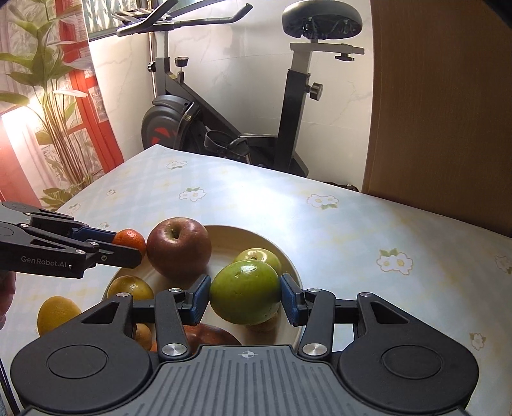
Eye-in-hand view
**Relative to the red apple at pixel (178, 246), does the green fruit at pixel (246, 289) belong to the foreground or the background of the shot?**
the foreground

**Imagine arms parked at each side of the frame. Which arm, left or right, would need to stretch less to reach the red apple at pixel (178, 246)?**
left

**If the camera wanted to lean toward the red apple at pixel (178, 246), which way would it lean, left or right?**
left

